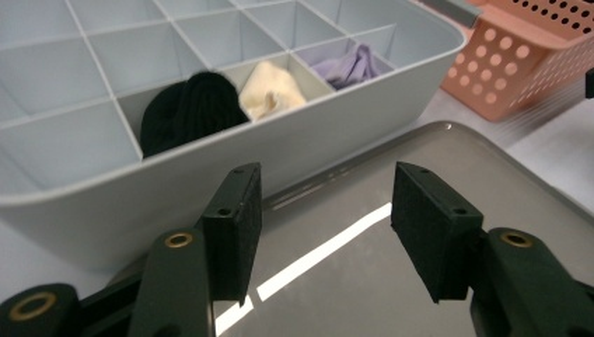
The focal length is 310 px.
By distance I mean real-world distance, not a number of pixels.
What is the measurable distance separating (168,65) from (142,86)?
1.15 inches

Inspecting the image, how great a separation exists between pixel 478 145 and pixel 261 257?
21.4 centimetres

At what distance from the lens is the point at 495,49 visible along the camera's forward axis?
0.846 ft

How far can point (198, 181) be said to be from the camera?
0.494ft

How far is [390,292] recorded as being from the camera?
0.176m

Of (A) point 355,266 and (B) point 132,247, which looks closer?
(B) point 132,247

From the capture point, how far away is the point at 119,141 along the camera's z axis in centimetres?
19.4

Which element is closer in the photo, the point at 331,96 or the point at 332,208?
the point at 331,96

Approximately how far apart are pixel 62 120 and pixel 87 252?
7.6cm

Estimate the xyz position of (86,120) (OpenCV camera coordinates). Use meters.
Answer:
(-0.122, -0.028, 0.174)

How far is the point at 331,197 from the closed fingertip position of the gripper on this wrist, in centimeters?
10.3

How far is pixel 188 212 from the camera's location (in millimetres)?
166

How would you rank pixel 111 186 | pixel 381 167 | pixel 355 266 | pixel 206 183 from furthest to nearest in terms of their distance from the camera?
pixel 381 167, pixel 355 266, pixel 206 183, pixel 111 186

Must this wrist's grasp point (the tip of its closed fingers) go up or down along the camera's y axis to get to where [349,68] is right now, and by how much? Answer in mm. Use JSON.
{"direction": "up", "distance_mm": 73}

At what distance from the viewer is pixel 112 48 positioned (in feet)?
0.748

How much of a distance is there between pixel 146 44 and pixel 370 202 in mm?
212

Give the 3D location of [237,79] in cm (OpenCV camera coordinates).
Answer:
(-4.2, -6.3, 21.4)

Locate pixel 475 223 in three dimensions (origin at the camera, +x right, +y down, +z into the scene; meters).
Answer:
(0.041, 0.013, 0.069)

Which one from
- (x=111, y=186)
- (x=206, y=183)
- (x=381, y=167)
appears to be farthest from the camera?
(x=381, y=167)

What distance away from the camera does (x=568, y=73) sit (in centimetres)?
31.4

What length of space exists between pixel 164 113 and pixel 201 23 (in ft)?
0.380

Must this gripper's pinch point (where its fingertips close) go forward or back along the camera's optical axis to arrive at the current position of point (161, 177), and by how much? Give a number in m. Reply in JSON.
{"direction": "forward", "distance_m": 0.020}

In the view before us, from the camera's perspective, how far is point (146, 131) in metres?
0.173

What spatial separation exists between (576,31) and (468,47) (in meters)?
0.276

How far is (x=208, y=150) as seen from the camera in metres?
0.138

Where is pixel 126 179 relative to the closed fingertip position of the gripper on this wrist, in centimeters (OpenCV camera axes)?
(-7.9, -0.3, 0.9)

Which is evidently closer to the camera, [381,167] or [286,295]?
[286,295]
